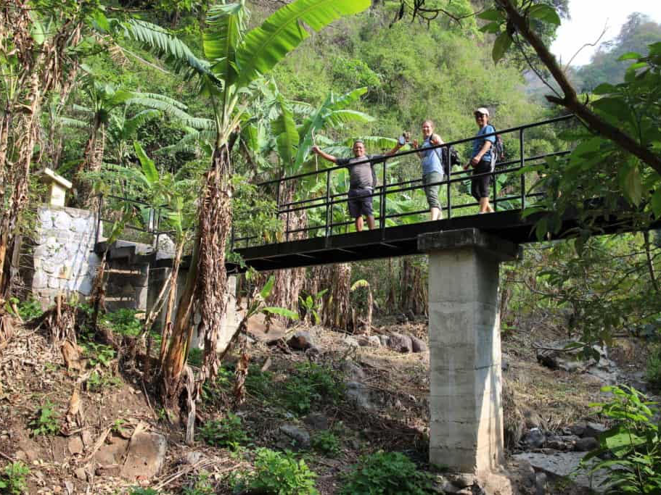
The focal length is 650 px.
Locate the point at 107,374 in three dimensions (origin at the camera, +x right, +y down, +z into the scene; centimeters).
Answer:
(-298, 170, 864)

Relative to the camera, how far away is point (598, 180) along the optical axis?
133 inches

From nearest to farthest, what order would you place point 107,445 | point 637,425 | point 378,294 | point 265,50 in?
point 637,425, point 107,445, point 265,50, point 378,294

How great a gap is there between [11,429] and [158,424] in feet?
5.72

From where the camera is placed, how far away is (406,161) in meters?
23.6

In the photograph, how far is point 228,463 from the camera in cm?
775

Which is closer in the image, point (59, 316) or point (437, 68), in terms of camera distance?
point (59, 316)

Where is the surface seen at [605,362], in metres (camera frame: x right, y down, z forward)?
(7.01, 2.92, 16.43)

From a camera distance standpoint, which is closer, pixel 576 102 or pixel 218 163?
pixel 576 102

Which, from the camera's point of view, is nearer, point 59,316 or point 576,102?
point 576,102

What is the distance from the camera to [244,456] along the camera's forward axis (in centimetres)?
805

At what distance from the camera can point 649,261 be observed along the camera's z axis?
214 inches

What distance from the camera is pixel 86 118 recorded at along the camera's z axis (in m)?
21.0

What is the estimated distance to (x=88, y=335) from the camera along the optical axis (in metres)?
9.56

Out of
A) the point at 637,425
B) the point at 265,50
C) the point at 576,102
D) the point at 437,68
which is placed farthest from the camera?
the point at 437,68

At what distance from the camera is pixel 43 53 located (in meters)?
8.50

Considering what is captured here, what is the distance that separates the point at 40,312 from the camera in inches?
411

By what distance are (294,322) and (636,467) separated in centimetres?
1017

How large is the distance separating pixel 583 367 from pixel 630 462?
415 inches

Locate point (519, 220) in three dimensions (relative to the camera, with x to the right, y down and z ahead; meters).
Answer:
(2.31, -0.33, 7.88)

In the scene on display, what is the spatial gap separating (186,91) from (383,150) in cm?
849

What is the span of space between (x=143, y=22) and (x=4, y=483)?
8.45 m

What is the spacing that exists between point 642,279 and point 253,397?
6.03 meters
